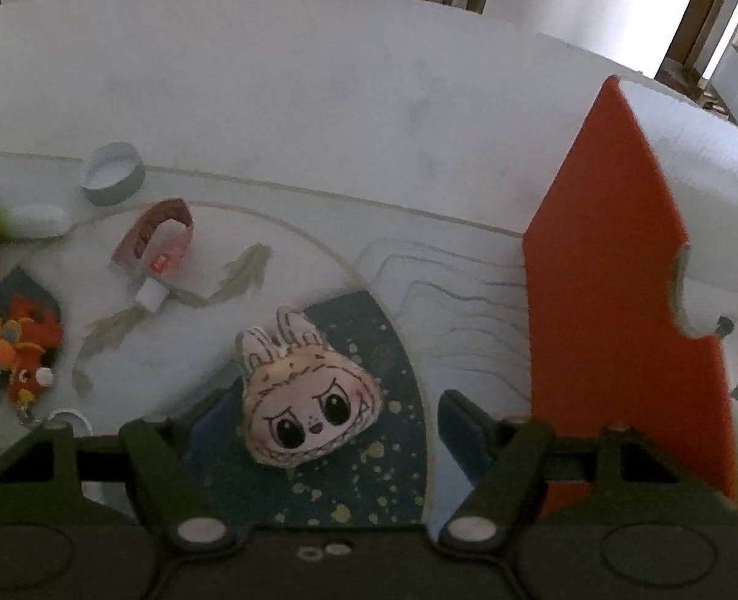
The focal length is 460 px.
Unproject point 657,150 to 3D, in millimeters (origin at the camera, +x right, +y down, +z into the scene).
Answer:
(114, -58, 146)

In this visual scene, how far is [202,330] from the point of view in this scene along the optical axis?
19.0 centimetres

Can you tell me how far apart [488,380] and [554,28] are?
0.985 m

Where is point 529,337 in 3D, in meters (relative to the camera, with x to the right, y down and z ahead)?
(0.072, 0.017, 0.195)

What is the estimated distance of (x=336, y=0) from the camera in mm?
388

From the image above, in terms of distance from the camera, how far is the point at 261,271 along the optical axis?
0.694 ft

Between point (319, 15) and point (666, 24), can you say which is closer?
point (319, 15)

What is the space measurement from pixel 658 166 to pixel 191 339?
187 millimetres

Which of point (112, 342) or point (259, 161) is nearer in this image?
point (112, 342)

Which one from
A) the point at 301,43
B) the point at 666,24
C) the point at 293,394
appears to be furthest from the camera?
the point at 666,24

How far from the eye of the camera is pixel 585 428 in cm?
13.2

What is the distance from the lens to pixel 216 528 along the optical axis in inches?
2.14

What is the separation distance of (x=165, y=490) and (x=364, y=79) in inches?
12.08

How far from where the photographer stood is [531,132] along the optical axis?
27.5cm

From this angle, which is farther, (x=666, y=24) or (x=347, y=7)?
(x=666, y=24)

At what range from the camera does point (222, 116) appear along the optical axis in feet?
0.914

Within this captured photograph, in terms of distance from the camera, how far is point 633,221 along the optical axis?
0.391 feet

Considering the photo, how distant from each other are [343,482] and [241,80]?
0.287 meters

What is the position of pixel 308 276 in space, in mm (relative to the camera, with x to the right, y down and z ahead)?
(-28, -11, 211)

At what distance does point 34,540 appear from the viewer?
1.77 inches

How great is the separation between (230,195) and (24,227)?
0.116 m

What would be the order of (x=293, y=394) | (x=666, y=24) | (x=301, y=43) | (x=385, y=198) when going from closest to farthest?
(x=293, y=394), (x=385, y=198), (x=301, y=43), (x=666, y=24)

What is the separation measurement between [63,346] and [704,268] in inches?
11.91
